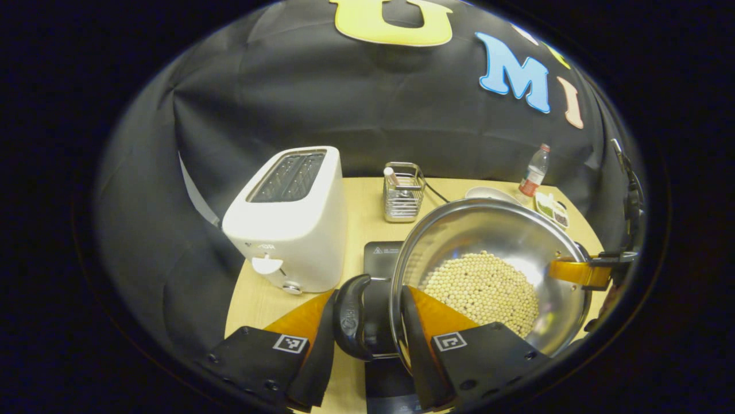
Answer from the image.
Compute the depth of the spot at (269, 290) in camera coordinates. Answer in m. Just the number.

0.270

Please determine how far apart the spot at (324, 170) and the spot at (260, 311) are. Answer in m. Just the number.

0.296

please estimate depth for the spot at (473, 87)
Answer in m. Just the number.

0.340

